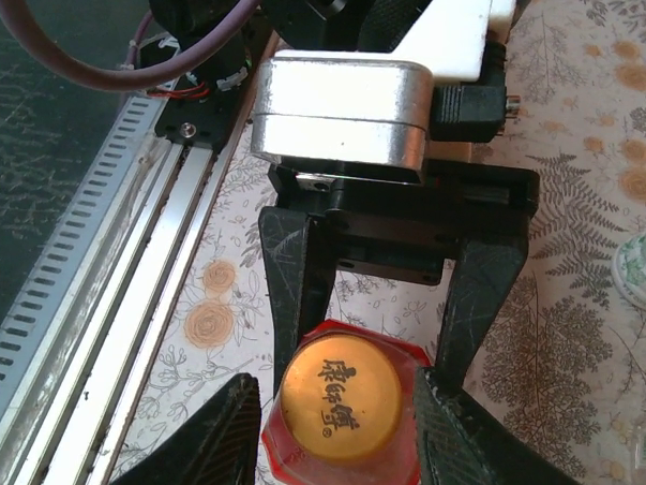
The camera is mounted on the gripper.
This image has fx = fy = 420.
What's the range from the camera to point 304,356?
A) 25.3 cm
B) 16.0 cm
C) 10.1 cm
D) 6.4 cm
C)
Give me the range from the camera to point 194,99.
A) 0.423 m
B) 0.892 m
A)
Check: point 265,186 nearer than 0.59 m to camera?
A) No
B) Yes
B)
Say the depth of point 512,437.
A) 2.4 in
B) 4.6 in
A)
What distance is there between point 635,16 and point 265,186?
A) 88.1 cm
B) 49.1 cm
B)
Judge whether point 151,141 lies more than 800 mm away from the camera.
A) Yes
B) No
B)
